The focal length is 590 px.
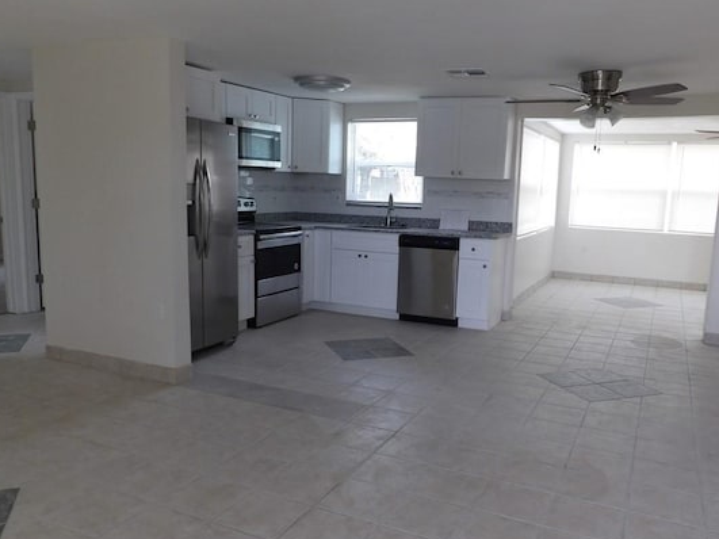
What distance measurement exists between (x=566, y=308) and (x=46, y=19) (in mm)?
5855

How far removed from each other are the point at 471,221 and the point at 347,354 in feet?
7.71

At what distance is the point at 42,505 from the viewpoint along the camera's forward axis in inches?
101

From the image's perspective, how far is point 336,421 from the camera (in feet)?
11.5

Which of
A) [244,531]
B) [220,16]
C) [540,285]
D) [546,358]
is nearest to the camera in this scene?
[244,531]

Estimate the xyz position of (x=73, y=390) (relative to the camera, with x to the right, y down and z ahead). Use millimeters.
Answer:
(-1884, 801, 3954)

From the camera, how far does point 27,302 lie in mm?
6127

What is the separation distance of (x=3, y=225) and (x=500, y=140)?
5.02 m

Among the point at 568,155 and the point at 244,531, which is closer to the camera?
the point at 244,531

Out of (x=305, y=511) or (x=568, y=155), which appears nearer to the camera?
(x=305, y=511)

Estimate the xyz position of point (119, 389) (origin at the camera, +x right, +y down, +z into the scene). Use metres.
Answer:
(-1.60, 0.80, 3.99)

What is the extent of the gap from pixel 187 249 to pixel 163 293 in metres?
0.36

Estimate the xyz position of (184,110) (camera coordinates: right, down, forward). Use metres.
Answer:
(-1.16, -1.06, 4.00)

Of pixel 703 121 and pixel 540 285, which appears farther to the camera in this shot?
pixel 540 285

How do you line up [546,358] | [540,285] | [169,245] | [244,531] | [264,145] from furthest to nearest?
[540,285] > [264,145] > [546,358] > [169,245] > [244,531]

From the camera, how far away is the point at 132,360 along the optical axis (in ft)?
14.0

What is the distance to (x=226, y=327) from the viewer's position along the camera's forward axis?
4.90m

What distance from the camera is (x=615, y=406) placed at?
3.84 m

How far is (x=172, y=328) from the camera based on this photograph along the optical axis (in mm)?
4078

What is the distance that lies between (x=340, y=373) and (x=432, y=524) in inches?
79.5

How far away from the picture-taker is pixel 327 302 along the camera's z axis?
21.3 ft

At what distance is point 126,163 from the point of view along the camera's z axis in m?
4.08

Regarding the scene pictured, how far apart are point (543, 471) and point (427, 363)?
1.85 m
